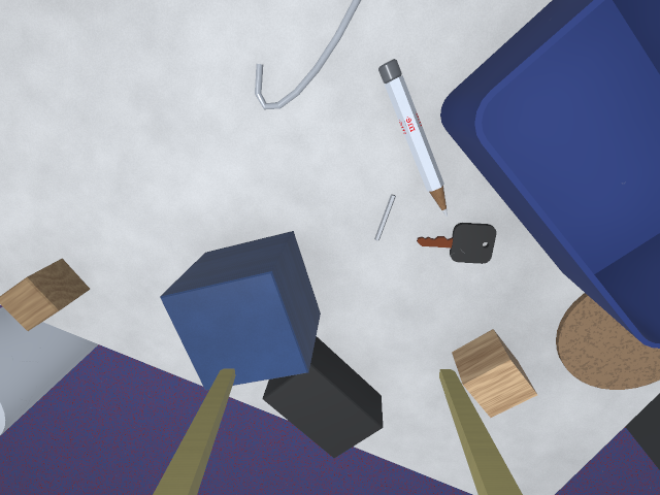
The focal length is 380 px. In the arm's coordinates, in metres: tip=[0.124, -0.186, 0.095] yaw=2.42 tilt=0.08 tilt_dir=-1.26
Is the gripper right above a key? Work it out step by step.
Key: at (466, 242)
Where the gripper would land: (347, 264)
Error right in the picture ≈ 0.074 m
Error up in the picture ≈ 0.019 m
Picture right, in the arm's axes = (cos(yaw), sin(yaw)) = (cos(2.42), sin(2.42)) = (-0.751, 0.661)
Picture up, in the arm's axes = (-sin(yaw), cos(yaw)) = (-0.661, -0.751)
Move = error right × picture right + error up × picture up = 0.074 × (-0.751, 0.661) + 0.019 × (-0.661, -0.751) = (-0.068, 0.035) m
New position = tip + move = (0.124, -0.186) + (-0.068, 0.035) = (0.056, -0.151) m
Length of the move = √((-0.068)² + 0.035²) = 0.076 m
Lined up (within 0.02 m)? 0.076 ≥ 0.02, so no
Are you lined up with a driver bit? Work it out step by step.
Driver bit: at (385, 217)
Where the gripper would land: (347, 264)
Error right in the picture ≈ 0.023 m
Error up in the picture ≈ 0.034 m
Picture right, in the arm's axes = (cos(yaw), sin(yaw)) = (cos(2.42), sin(2.42)) = (-0.751, 0.661)
Picture up, in the arm's axes = (-sin(yaw), cos(yaw)) = (-0.661, -0.751)
Move = error right × picture right + error up × picture up = 0.023 × (-0.751, 0.661) + 0.034 × (-0.661, -0.751) = (-0.040, -0.010) m
New position = tip + move = (0.124, -0.186) + (-0.040, -0.010) = (0.084, -0.196) m
Length of the move = √((-0.040)² + (-0.010)²) = 0.041 m
Lined up (within 0.02 m)? 0.041 ≥ 0.02, so no
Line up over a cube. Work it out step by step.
Cube: at (246, 310)
Where the gripper would land: (347, 264)
Error right in the picture ≈ -0.049 m
Error up in the picture ≈ 0.000 m
Picture right, in the arm's axes = (cos(yaw), sin(yaw)) = (cos(2.42), sin(2.42)) = (-0.751, 0.661)
Picture up, in the arm's axes = (-sin(yaw), cos(yaw)) = (-0.661, -0.751)
Move = error right × picture right + error up × picture up = -0.049 × (-0.751, 0.661) + 0.000 × (-0.661, -0.751) = (0.037, -0.032) m
New position = tip + move = (0.124, -0.186) + (0.037, -0.032) = (0.161, -0.218) m
Length of the move = √(0.037² + (-0.032)²) = 0.049 m
Lined up before moving (within 0.02 m)? 0.049 ≥ 0.02, so no
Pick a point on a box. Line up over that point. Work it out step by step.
Box: at (328, 402)
Where the gripper would land: (347, 264)
Error right in the picture ≈ -0.010 m
Error up in the picture ≈ -0.087 m
Picture right, in the arm's axes = (cos(yaw), sin(yaw)) = (cos(2.42), sin(2.42)) = (-0.751, 0.661)
Picture up, in the arm's axes = (-sin(yaw), cos(yaw)) = (-0.661, -0.751)
Move = error right × picture right + error up × picture up = -0.010 × (-0.751, 0.661) + (-0.087) × (-0.661, -0.751) = (0.065, 0.059) m
New position = tip + move = (0.124, -0.186) + (0.065, 0.059) = (0.189, -0.127) m
Length of the move = √(0.065² + 0.059²) = 0.088 m
Lined up before moving (within 0.02 m)? 0.088 ≥ 0.02, so no
